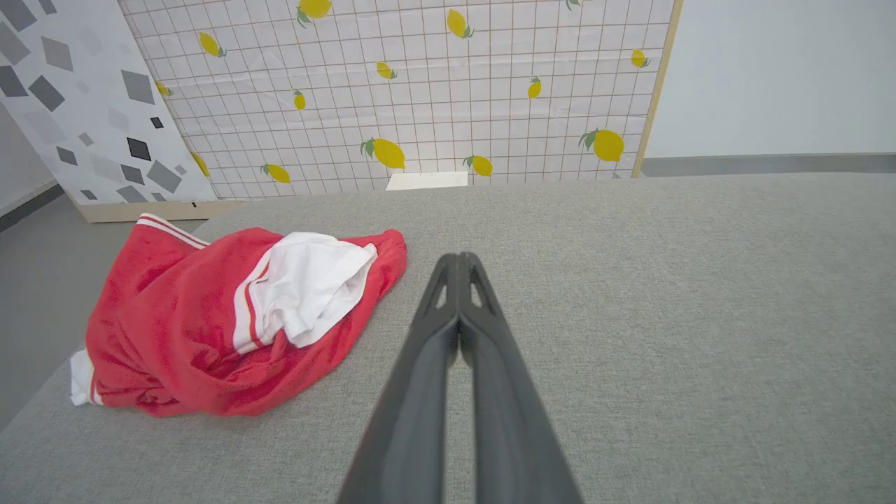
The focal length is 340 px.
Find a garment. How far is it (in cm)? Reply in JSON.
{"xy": [210, 322], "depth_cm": 20.9}
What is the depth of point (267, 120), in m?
0.900
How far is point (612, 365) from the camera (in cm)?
22.3
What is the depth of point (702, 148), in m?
1.075
